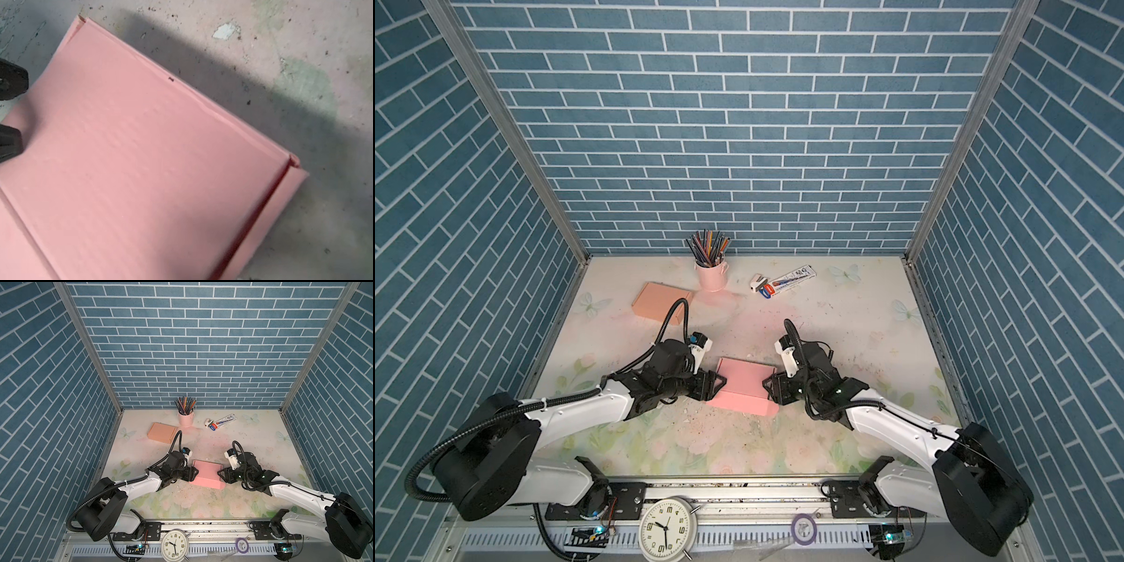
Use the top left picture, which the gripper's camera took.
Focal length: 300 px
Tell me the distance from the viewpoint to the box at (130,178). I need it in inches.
5.5 inches.
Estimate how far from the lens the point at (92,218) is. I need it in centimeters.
14.2 centimeters.
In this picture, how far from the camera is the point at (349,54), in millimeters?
163 millimeters.
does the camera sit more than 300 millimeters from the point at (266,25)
Nope.
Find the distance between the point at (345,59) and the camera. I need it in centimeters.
16.4 centimeters.
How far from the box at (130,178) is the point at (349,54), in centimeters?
12.8 centimeters.
